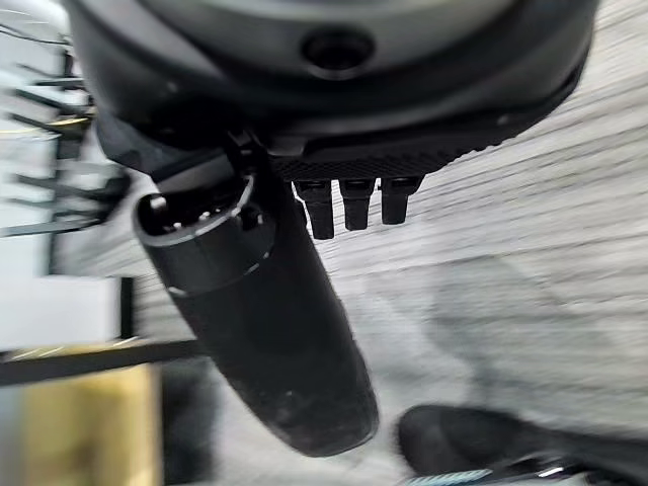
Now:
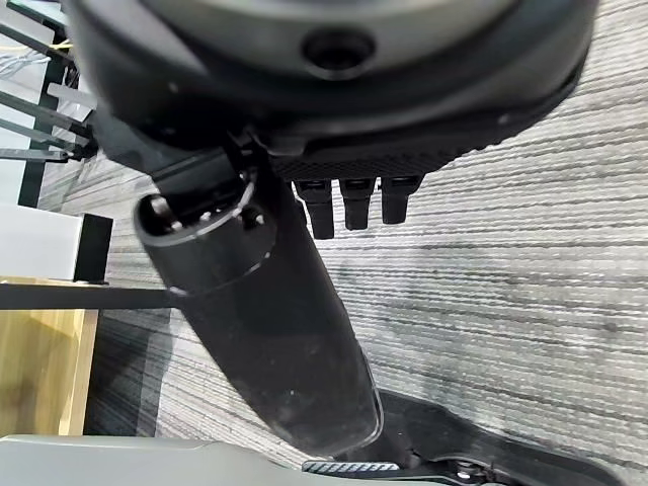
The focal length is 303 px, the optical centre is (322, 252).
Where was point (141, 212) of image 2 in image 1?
on the gripper
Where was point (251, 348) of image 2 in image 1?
on the gripper
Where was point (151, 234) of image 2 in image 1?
on the gripper
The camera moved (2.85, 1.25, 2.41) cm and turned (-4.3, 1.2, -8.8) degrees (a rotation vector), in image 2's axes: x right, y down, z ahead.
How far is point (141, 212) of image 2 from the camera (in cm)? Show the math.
Same point in image 1: it moves with the camera, so can't triangulate
Depth ≈ 6.8 cm
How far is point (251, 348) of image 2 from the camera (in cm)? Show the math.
Same point in image 1: it moves with the camera, so can't triangulate
Depth ≈ 7.4 cm
